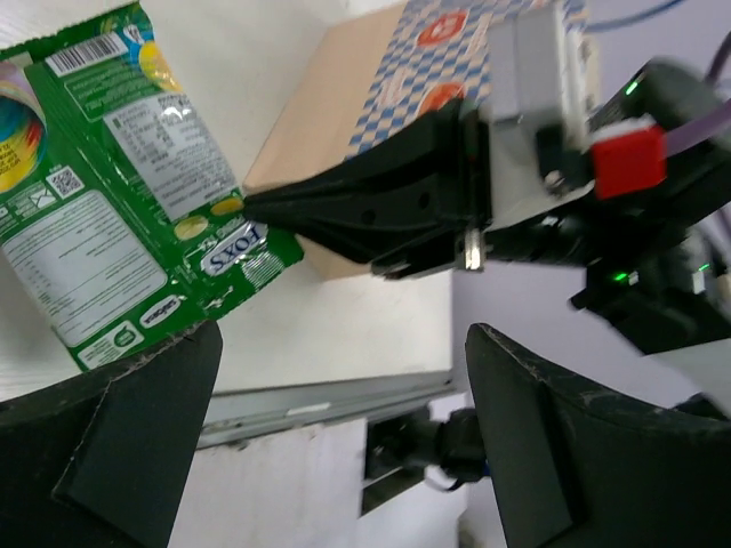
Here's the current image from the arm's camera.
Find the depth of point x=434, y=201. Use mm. 189 millimetres
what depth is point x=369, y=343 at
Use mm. 583 millimetres
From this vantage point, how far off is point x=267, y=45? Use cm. 43.9 centimetres
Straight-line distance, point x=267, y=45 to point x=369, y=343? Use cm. 36.1 centimetres
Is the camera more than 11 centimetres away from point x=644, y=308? Yes
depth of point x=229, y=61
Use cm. 39.4 centimetres
